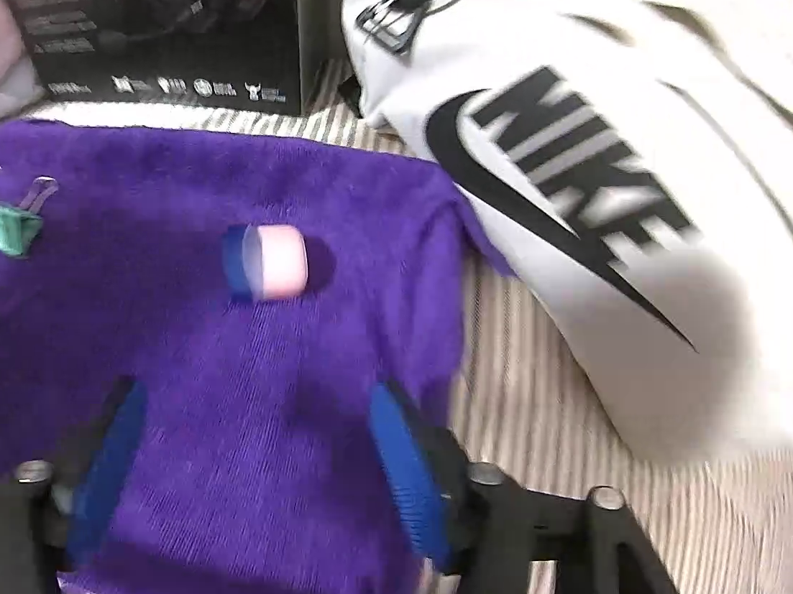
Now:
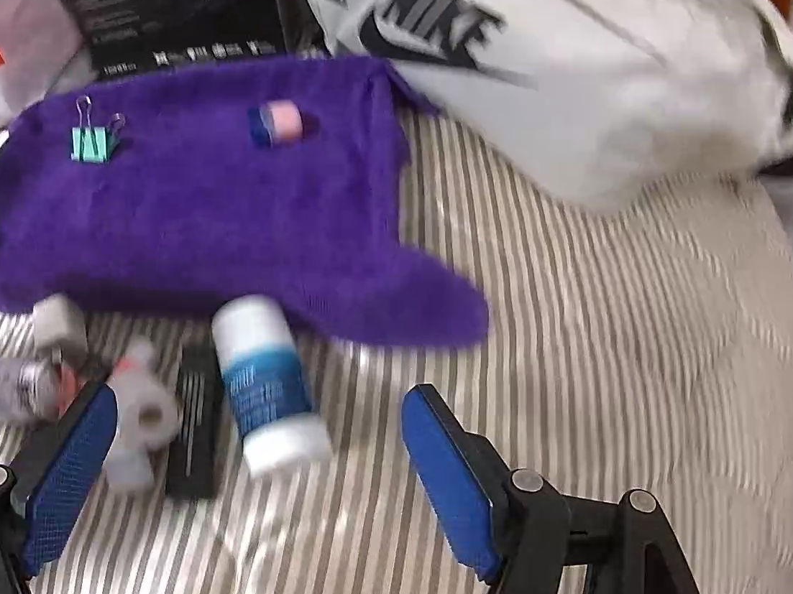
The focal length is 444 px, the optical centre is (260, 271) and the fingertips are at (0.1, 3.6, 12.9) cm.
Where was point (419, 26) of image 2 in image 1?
[537, 164]
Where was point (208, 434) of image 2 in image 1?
out of view
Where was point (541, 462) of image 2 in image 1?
out of view
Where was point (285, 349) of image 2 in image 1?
out of view
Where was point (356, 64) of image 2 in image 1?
[412, 176]
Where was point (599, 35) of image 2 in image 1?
out of view
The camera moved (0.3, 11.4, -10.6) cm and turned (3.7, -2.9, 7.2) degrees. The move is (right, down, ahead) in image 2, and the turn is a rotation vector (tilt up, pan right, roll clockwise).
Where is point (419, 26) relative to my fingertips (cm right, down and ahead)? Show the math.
In image 1: (537, 164)
Lens distortion: noticeable, but triangulation still works here
Without the rotation = (537, 164) rotated by (-3.7, 2.9, -7.2) degrees = (550, 155)
Shift in x = 550 - 419 = 131 px
Pixels from centre = 550 - 260 = 290 px
Depth = (focal length * move right - pixels from centre * move ahead) / shift = (444 * 0.3 - 290 * (-10.6)) / 131 = (133.2 - (-3074)) / 131 = 3207.2 / 131 = 24.5 cm
Right of the camera: about 10.4 cm
Down from the camera: about -16.1 cm
Offset = (right, down, depth) - fingertips = (10.4, -16.1, 24.5) - (0.1, 3.6, 12.9) = (10.3, -19.7, 11.6) cm
If I closed now, would that point be between the fingertips? no
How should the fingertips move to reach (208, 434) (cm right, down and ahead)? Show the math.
In image 1: out of view, so can't triangulate
Depth: about 19.4 cm
Right of the camera: about -2.4 cm
Down from the camera: about 7.5 cm
Offset = (right, down, depth) - fingertips = (-2.4, 7.5, 19.4) - (0.1, 3.6, 12.9) = (-2.5, 3.9, 6.5) cm
If I closed now, would that point be between the fingertips? no
